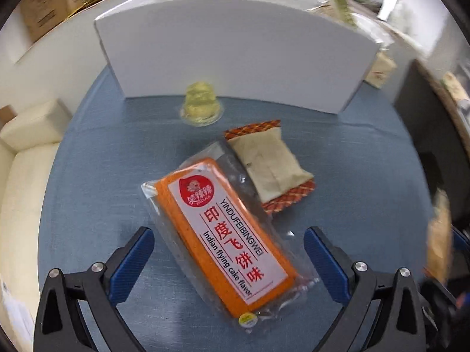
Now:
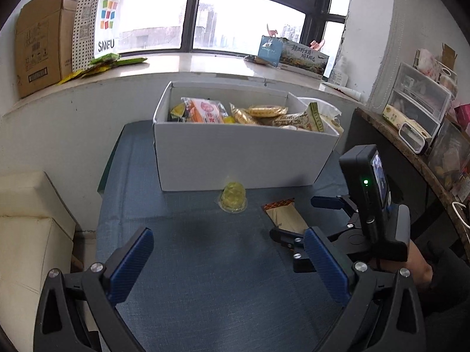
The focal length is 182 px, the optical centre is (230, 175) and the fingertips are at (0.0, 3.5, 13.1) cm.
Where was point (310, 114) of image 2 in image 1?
[337, 6]
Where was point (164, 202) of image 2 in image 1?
[121, 110]
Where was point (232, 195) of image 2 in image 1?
[196, 102]
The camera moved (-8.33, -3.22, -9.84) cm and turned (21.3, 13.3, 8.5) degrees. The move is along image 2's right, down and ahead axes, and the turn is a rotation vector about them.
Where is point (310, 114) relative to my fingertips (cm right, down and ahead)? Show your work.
In image 1: (337, 6)
Lens distortion: too large to triangulate
Estimated depth ≈ 28.2 cm
Right of the camera ≈ 14.0 cm
Down from the camera ≈ -10.7 cm
Offset = (right, down, depth) - fingertips = (14.0, -10.7, 28.2) - (0.0, 3.5, 13.1) = (14.0, -14.2, 15.1) cm
Between the fingers? no
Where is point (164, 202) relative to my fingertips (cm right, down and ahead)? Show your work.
In image 1: (121, 110)
Lens distortion: too large to triangulate
Estimated depth ≈ 26.1 cm
Right of the camera ≈ -9.9 cm
Down from the camera ≈ 4.1 cm
Offset = (right, down, depth) - fingertips = (-9.9, 4.1, 26.1) - (0.0, 3.5, 13.1) = (-9.9, 0.6, 13.0) cm
Between the fingers? no
